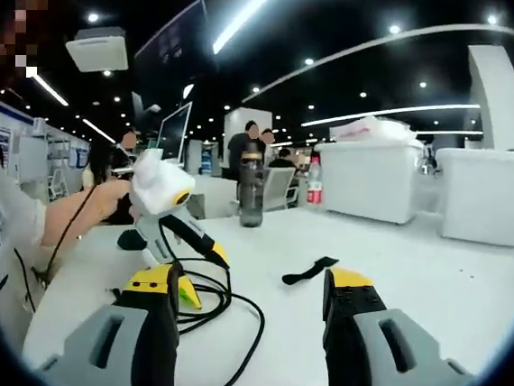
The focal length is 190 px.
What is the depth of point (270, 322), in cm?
17.4
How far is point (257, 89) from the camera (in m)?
4.357
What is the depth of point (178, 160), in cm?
66.0
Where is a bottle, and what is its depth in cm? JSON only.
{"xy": [251, 190], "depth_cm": 55.8}
